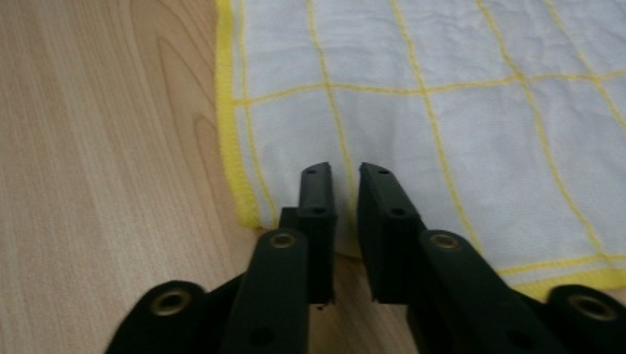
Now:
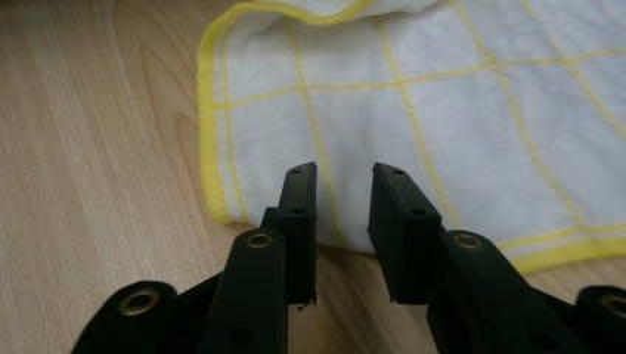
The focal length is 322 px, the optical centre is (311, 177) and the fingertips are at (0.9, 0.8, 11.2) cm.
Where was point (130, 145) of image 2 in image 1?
[146, 144]
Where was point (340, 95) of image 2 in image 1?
[365, 96]
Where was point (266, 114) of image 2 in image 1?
[288, 112]
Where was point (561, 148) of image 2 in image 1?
[584, 170]
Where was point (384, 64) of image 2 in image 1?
[408, 70]
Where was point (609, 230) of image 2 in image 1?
out of view
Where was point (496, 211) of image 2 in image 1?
[516, 232]
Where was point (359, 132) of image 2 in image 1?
[383, 139]
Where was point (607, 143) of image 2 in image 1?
out of view
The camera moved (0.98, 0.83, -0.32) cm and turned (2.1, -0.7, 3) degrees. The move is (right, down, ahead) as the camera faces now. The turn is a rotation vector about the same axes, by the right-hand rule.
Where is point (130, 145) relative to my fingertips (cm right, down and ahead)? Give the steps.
In image 1: (146, 144)
Lens distortion: small
With the camera's turn undone = (146, 144) rotated by (-2.1, 0.7, -3) degrees = (150, 165)
Shift in x = 150 - 130 = 20 px
Pixels from centre = 150 - 311 = -161 px
Depth = (focal length · move right - pixels from centre · move ahead) / shift = (322 · 0.98 - (-161) · (-0.32)) / 20 = (315.56 - 51.52) / 20 = 264.04 / 20 = 13.2 cm
Right of the camera = (x - centre x) · depth / focal length = (130 - 311) · 13.2 / 322 = -7.4 cm
Down from the camera = (y - centre y) · depth / focal length = (145 - 177) · 13.2 / 322 = -1.3 cm
Offset = (right, down, depth) - fingertips = (-7.4, -1.3, 13.2) - (0.9, 0.8, 11.2) = (-8.3, -2.1, 2.0) cm
Between the fingers? no
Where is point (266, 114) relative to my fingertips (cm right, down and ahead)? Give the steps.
In image 1: (288, 112)
Lens distortion: small
With the camera's turn undone = (288, 112) rotated by (-2.1, 0.7, -3) degrees = (289, 125)
Shift in x = 289 - 266 = 23 px
Pixels from centre = 289 - 311 = -22 px
Depth = (focal length · move right - pixels from centre · move ahead) / shift = (322 · 0.98 - (-22) · (-0.32)) / 23 = (315.56 - 7.04) / 23 = 308.52 / 23 = 13.4 cm
Right of the camera = (x - centre x) · depth / focal length = (266 - 311) · 13.4 / 322 = -1.9 cm
Down from the camera = (y - centre y) · depth / focal length = (114 - 177) · 13.4 / 322 = -2.6 cm
Offset = (right, down, depth) - fingertips = (-1.9, -2.6, 13.4) - (0.9, 0.8, 11.2) = (-2.8, -3.4, 2.2) cm
Between the fingers? no
